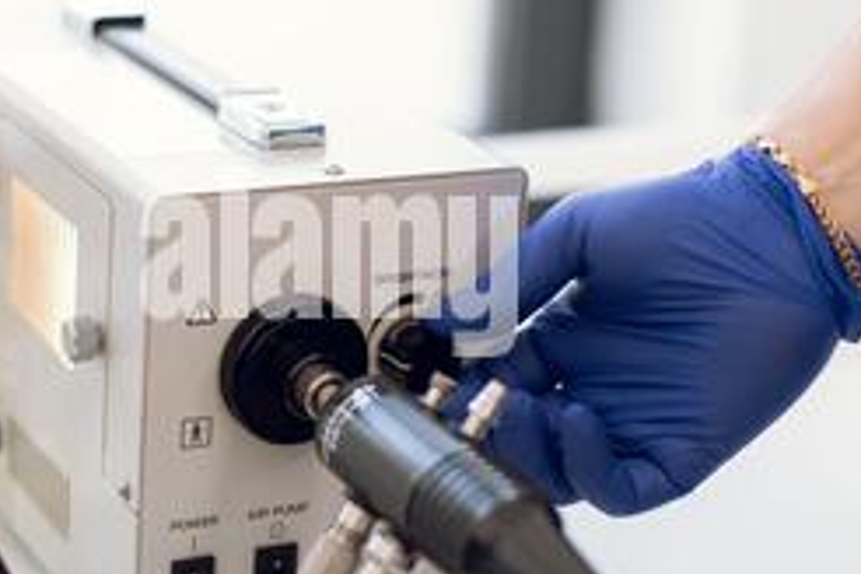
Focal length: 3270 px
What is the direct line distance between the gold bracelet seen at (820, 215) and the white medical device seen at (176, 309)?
Estimated: 0.24 m.
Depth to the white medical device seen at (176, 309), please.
It's roughly 1.18 m from the lens.
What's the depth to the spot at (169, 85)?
1.29 m.
